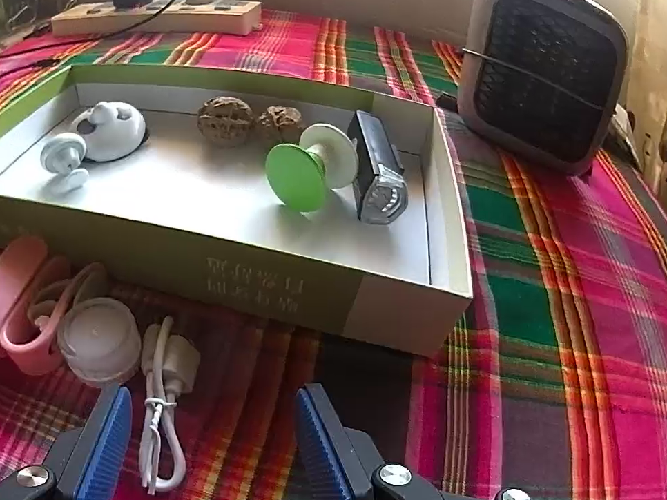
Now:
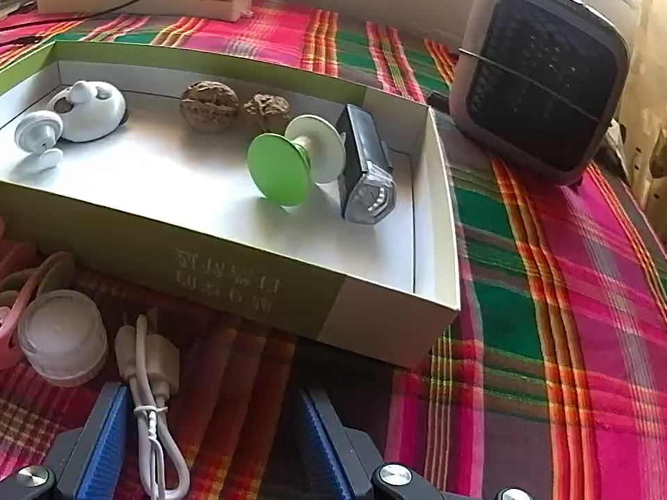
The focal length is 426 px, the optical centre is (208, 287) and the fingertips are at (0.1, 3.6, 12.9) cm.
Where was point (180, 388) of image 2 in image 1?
[197, 385]
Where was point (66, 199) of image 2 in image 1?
[95, 215]
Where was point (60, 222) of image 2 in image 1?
[90, 236]
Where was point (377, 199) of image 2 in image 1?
[390, 200]
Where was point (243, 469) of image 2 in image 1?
[273, 458]
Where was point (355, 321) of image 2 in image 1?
[375, 314]
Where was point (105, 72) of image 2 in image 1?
[122, 92]
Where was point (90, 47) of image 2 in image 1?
[105, 69]
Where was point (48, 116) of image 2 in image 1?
[72, 138]
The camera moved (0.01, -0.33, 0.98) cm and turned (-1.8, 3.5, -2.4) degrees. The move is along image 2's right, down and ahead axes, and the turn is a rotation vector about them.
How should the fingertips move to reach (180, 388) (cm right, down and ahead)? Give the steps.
Same point in image 1: (197, 385)
Lens distortion: small
Corrected for the turn = (197, 385) rotated by (1.8, -3.5, 2.4) degrees = (167, 370)
Disparity in y = 370 - 388 = -18 px
Pixels from centre = 370 - 287 = 83 px
Depth = (focal length * move down - pixels from centre * move ahead) / disparity = (426 * (-0.33) - 83 * 0.98) / (-18) = (-140.58 - 81.34) / (-18) = -221.92 / (-18) = 12.3 cm
Right of the camera = (x - centre x) * depth / focal length = (180 - 208) * 12.3 / 426 = -0.8 cm
Down from the camera = (y - centre y) * depth / focal length = (388 - 287) * 12.3 / 426 = 2.9 cm
From the fingertips = (right, down, depth) - fingertips = (-0.8, 2.9, 12.3) - (0.1, 3.6, 12.9) = (-0.9, -0.7, -0.6) cm
Would the fingertips close on that exact spot? yes
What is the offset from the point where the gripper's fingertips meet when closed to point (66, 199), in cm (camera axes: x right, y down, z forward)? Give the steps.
Same point in image 1: (95, 215)
Lens distortion: small
Corrected for the turn = (95, 215) rotated by (1.8, -3.5, 2.4) degrees = (69, 194)
Disparity in y = 194 - 199 = -5 px, too small to triangulate
Depth by eye: about 13.0 cm
Right of the camera: about -4.6 cm
Down from the camera: about -2.8 cm
From the fingertips = (right, down, depth) - fingertips = (-4.6, -2.8, 13.0) - (0.1, 3.6, 12.9) = (-4.7, -6.4, 0.1) cm
Would the fingertips close on that exact spot? no
